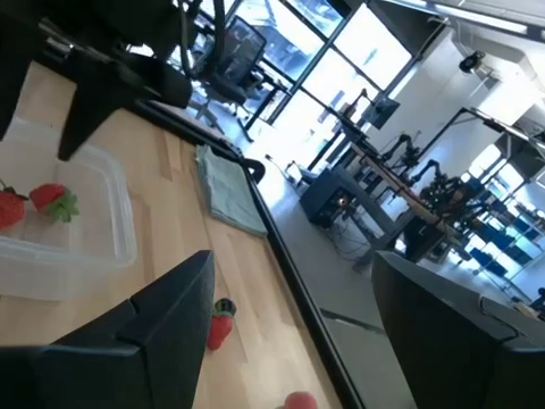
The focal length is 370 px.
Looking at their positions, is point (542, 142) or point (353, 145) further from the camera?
point (542, 142)

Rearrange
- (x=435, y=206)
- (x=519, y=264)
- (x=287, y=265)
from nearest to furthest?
(x=287, y=265) → (x=435, y=206) → (x=519, y=264)

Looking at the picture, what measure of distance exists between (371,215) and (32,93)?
3.233m

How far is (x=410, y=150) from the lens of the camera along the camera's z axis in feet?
13.859

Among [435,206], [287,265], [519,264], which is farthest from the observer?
[519,264]

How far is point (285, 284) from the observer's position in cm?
59.5

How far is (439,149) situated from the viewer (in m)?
4.422

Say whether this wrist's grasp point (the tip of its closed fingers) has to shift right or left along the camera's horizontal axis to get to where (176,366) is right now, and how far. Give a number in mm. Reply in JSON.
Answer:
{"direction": "left", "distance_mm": 28}

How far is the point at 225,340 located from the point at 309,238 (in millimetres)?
2925

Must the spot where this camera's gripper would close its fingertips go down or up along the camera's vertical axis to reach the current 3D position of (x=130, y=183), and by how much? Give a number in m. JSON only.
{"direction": "up", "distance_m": 0.048}

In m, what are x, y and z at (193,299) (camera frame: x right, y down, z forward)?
(-0.017, 0.021, 0.080)

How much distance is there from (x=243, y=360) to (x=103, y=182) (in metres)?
0.243

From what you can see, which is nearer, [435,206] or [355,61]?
[435,206]

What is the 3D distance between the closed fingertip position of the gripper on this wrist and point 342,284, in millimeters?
2994

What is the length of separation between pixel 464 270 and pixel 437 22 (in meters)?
2.932

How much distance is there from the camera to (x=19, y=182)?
0.363m

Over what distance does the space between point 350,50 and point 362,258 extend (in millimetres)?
2419

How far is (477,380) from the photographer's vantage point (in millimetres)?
65

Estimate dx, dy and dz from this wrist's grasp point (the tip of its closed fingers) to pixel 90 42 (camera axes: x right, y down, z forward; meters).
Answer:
(-0.129, -0.124, 0.130)

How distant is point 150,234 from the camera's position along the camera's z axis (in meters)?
0.463

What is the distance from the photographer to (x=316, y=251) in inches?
124.52

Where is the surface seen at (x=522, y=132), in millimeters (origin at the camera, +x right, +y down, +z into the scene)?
(3000, -864, 4440)

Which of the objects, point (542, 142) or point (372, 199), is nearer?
point (372, 199)

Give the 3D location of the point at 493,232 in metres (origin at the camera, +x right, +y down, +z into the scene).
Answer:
(2.619, 0.331, 4.400)

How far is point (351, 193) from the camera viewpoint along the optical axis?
11.483ft

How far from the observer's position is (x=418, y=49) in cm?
446.0

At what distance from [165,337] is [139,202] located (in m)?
0.465
